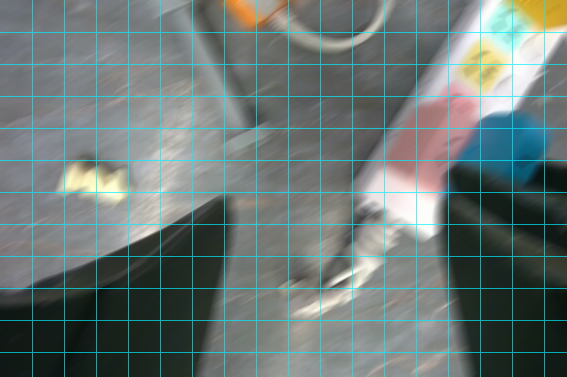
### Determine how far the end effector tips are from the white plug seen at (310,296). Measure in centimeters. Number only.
20.7

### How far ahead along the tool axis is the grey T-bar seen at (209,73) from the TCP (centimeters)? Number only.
14.8

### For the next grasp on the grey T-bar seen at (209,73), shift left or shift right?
left

